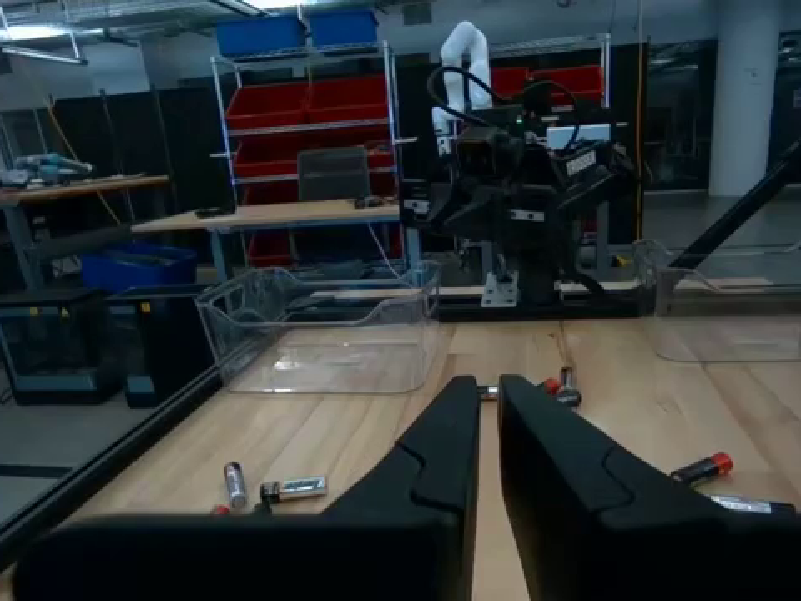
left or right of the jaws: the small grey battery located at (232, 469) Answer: left
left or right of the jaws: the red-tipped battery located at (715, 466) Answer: right
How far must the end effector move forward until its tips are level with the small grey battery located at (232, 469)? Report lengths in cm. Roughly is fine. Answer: roughly 26 cm
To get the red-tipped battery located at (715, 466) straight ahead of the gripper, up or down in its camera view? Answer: down
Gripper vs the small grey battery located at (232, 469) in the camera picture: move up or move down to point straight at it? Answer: down
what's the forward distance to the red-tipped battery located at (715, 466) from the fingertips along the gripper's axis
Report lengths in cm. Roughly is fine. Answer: roughly 23 cm
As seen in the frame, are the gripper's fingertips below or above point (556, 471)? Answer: above
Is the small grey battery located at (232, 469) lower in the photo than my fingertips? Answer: yes
